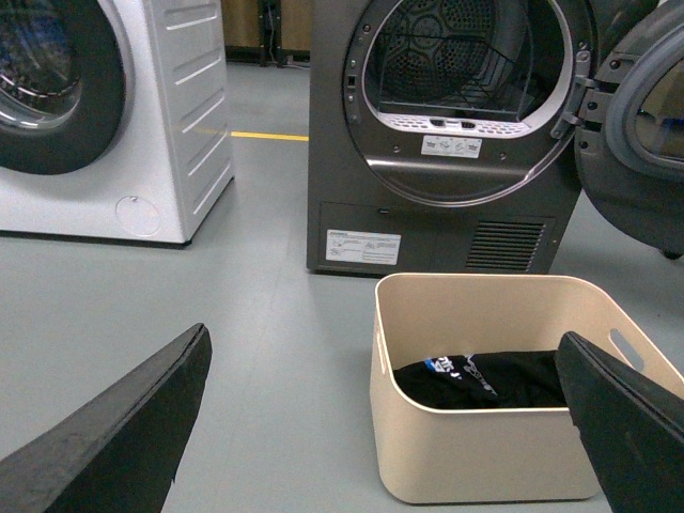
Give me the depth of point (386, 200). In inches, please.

That's 37.5 in.

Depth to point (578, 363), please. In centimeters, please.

The camera is 9.1 cm from point (578, 363).

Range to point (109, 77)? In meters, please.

It's about 0.876 m away.

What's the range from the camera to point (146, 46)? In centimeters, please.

Close to 87.7 cm.

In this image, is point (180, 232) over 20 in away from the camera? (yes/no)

yes

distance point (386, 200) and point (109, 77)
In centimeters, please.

Estimated: 63.5 cm.

